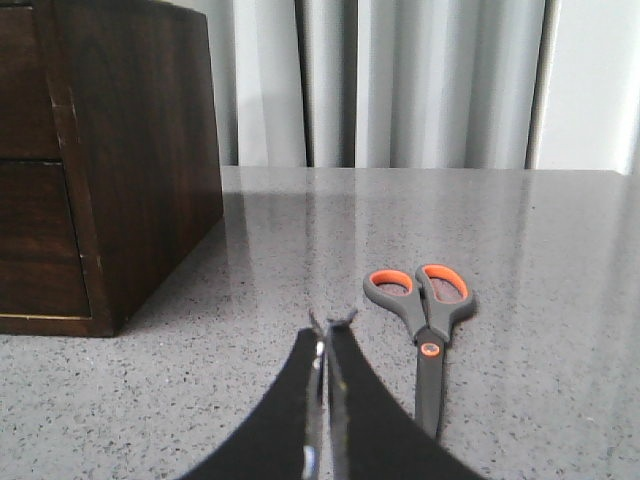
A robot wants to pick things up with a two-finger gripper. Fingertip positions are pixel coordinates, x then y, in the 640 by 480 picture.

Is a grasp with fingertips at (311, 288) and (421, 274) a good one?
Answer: No

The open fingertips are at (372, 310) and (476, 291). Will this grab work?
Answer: Yes

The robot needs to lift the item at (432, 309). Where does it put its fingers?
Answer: [[379, 320], [497, 303]]

